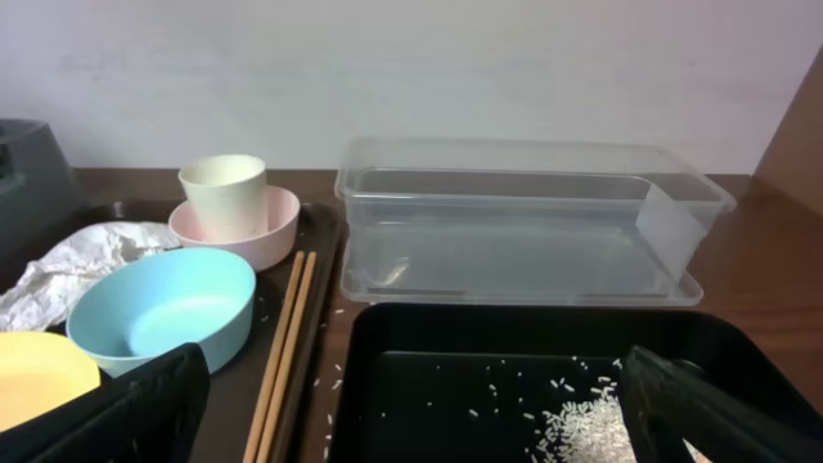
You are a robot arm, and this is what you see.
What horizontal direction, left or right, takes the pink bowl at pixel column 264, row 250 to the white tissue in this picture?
left
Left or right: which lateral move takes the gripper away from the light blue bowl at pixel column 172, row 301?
right
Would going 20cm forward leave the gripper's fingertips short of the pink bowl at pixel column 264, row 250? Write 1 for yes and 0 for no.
1
